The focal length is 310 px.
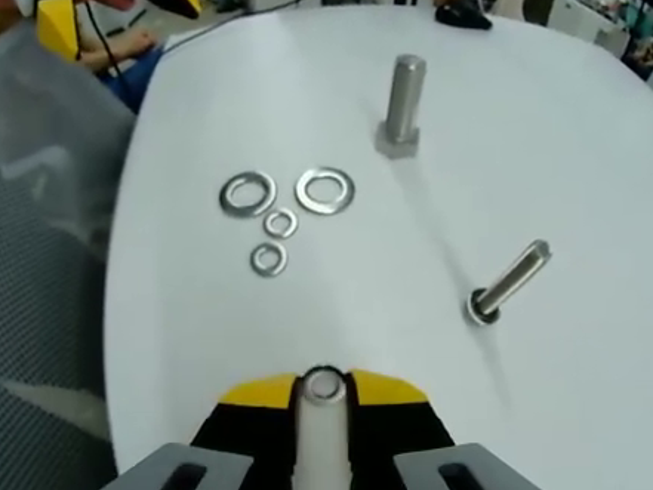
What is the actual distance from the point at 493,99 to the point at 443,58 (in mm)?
93

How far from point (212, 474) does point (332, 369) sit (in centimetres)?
8.5

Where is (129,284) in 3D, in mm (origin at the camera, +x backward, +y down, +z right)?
(-153, 24, -112)

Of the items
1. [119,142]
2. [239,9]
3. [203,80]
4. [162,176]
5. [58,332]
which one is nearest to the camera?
[58,332]

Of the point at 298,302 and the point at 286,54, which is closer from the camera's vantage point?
the point at 298,302

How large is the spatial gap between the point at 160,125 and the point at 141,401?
0.732ft

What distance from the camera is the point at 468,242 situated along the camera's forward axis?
0.167 meters

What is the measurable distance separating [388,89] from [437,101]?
0.045 m

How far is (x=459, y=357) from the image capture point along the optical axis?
133 mm

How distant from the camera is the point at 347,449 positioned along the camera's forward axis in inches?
4.43

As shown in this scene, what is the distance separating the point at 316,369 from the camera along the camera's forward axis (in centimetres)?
12.9

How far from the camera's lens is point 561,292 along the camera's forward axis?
147 mm

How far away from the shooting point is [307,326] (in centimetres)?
14.3

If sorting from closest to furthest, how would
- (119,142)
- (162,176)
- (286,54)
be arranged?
(162,176) < (119,142) < (286,54)

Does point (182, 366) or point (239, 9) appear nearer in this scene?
point (182, 366)

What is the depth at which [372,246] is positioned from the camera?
6.55 inches

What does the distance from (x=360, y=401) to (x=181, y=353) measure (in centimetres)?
9.4

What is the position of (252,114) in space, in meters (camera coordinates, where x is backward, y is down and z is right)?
(-0.234, -0.106, -0.059)

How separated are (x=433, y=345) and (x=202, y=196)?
0.160 meters

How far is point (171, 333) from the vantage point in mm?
139

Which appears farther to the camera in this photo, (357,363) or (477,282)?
(477,282)

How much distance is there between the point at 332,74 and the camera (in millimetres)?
268

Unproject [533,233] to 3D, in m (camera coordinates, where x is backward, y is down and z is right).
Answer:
(-0.170, -0.006, 0.134)
